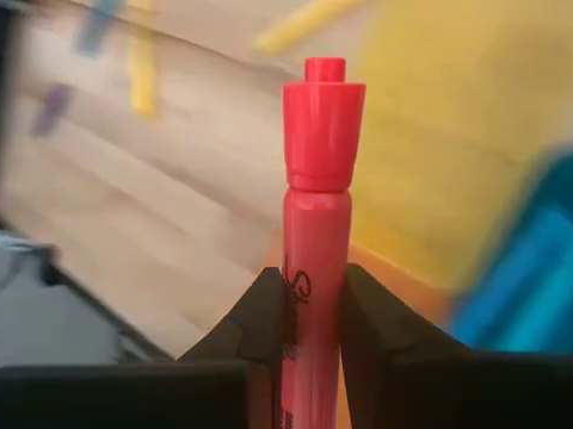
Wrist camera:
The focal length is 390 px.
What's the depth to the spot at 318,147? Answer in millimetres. 89
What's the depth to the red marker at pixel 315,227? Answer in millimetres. 91
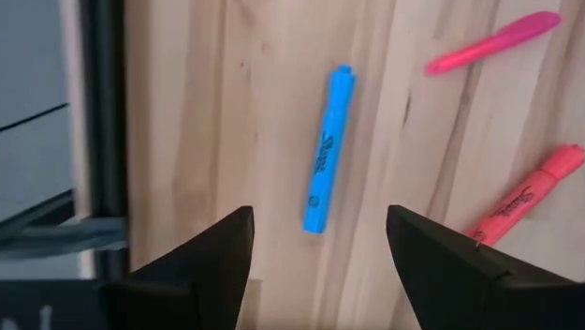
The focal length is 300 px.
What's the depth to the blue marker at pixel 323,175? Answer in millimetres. 215
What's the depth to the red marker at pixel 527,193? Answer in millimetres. 227
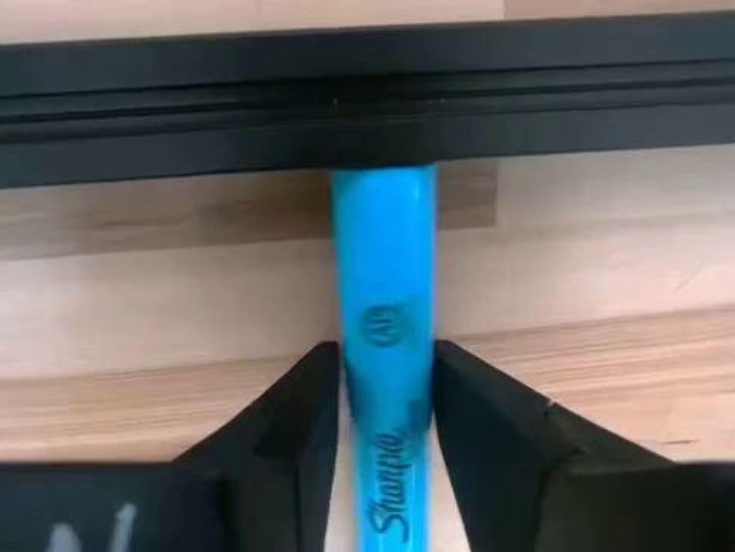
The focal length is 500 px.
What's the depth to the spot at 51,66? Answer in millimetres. 67
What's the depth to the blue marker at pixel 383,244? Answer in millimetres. 83
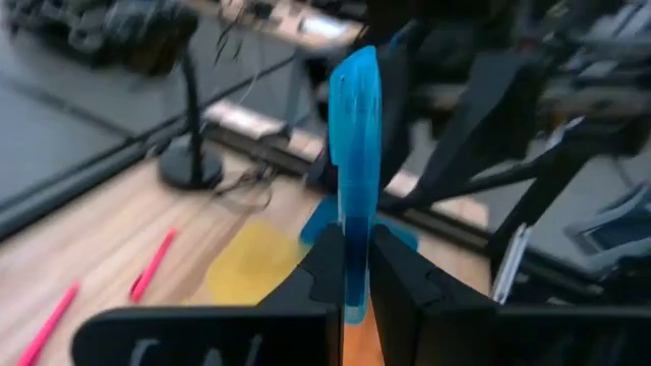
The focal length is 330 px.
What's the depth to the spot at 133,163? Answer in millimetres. 652
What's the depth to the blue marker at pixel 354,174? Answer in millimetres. 86
